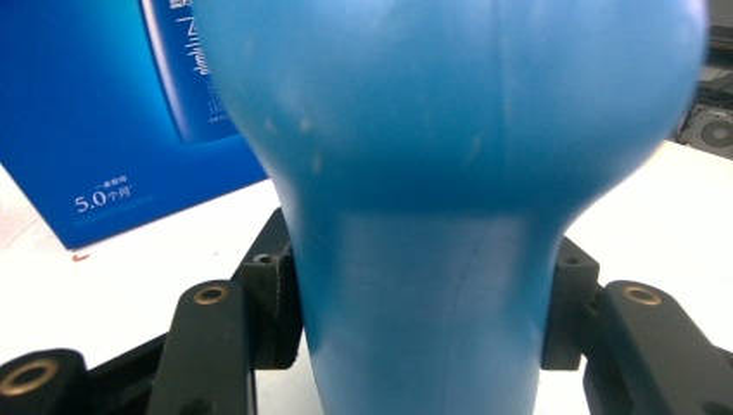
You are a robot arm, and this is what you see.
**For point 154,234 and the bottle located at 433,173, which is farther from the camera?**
point 154,234

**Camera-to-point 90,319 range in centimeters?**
20.1

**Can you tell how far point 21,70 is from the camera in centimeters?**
19.1

